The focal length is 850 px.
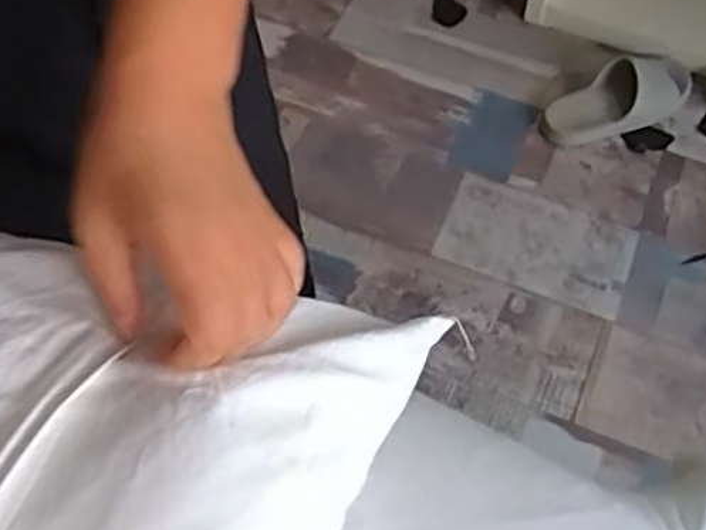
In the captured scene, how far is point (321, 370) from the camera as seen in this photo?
0.43 m

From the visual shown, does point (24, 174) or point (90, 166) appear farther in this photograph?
point (24, 174)

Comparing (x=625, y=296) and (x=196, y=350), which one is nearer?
(x=196, y=350)

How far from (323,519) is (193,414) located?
93 millimetres

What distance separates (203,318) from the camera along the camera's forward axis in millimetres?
374

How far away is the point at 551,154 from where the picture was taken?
50.15 inches

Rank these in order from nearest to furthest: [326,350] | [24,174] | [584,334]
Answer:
[326,350]
[24,174]
[584,334]

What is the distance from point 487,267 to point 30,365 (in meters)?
0.84

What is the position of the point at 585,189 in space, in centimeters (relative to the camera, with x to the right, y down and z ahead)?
(34.6, -11.2, 124.4)

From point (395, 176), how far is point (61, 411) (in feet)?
2.99

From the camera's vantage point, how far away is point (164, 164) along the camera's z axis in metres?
0.37

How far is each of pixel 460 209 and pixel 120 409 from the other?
0.90 m

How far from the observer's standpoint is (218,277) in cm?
37.7

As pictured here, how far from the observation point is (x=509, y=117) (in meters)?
1.31

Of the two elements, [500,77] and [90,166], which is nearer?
[90,166]

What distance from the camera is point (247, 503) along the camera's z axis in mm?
374

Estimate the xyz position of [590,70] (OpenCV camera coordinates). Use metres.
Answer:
(0.376, -0.308, 1.330)

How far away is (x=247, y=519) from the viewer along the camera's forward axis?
0.37 m

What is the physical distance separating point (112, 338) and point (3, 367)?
52 mm

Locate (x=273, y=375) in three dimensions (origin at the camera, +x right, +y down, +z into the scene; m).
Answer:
(-0.038, 0.054, 0.412)

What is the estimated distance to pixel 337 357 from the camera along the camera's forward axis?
441 mm

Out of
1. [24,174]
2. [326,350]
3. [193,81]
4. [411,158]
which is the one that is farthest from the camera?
[411,158]

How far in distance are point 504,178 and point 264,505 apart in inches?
37.07
